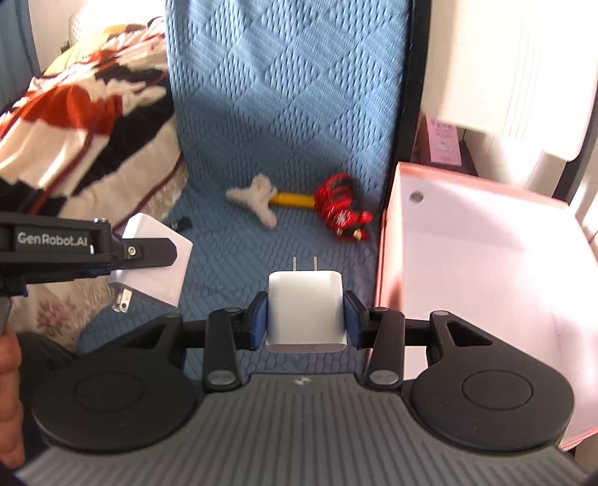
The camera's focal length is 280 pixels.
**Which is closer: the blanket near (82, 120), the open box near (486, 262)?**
Looks like the blanket.

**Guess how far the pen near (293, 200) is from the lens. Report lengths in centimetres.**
It's about 44.3 centimetres away.

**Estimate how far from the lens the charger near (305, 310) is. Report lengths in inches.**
Maybe 4.7 inches.

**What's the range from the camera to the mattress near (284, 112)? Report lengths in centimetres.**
Somewhere near 36.4 centimetres.

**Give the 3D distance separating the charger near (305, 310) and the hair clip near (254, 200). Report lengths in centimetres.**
Just about 31.5 centimetres.

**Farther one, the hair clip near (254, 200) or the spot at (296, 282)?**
The hair clip near (254, 200) sits farther back.

